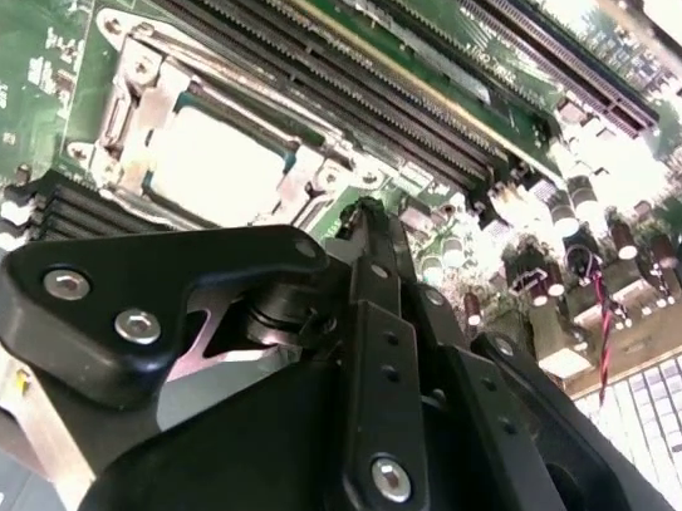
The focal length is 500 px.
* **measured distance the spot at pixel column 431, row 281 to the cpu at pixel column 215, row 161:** 4.0 in
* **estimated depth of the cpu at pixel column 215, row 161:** 6.9 in
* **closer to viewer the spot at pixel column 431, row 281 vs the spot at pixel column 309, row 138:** The spot at pixel column 309, row 138
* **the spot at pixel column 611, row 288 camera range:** 7.5 in
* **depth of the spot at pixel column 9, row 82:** 6.7 in
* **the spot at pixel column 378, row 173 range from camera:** 7.1 in
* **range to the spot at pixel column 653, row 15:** 2.8 in
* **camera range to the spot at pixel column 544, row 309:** 8.4 in
